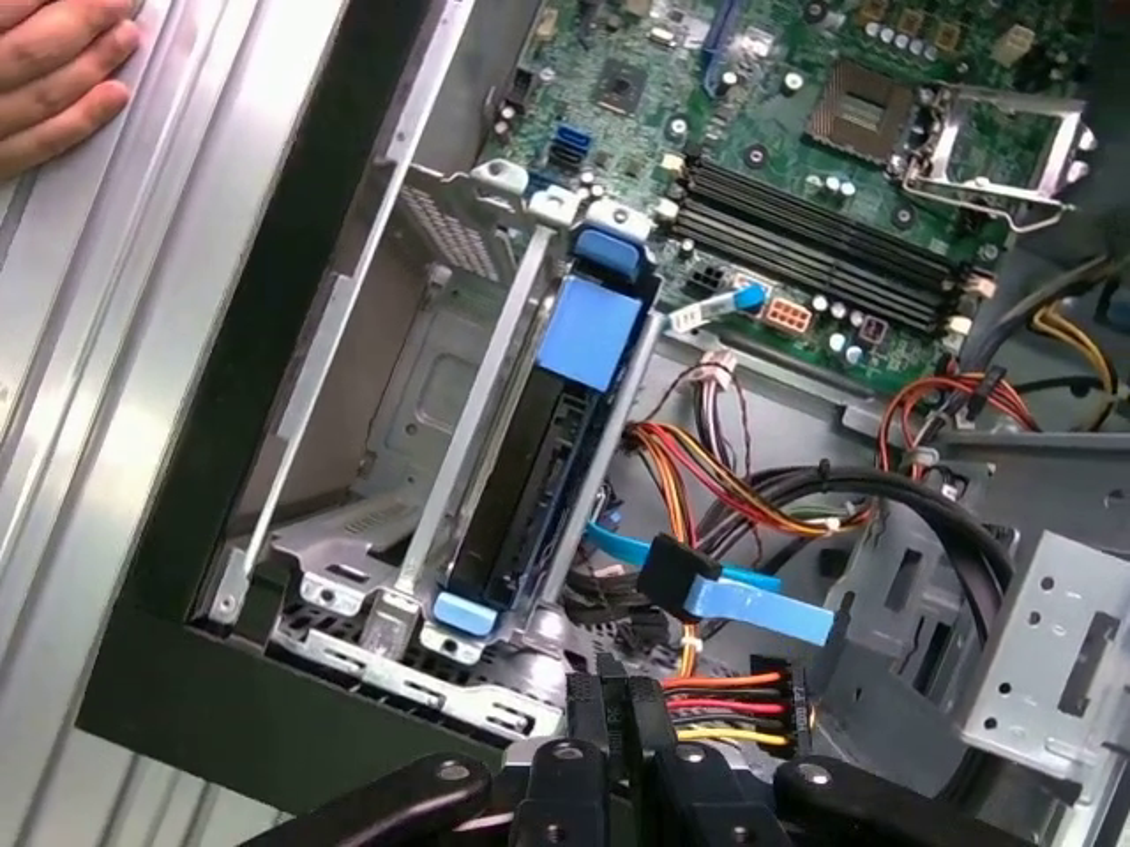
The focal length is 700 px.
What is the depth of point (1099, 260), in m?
0.312
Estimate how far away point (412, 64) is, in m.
0.174
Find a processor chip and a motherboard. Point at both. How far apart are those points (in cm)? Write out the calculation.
Processor chip: pixel (860, 115), depth ≈ 32.3 cm
Motherboard: pixel (763, 124), depth ≈ 32.5 cm
Offset in the image plane ≈ 4.5 cm
Depth offset = 32.5 − 32.3 = 0.2 cm
Distance = √(offset in the image plane² + depth offset²) = √(4.5² + 0.2²) = 4.5 cm
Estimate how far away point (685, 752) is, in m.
0.111
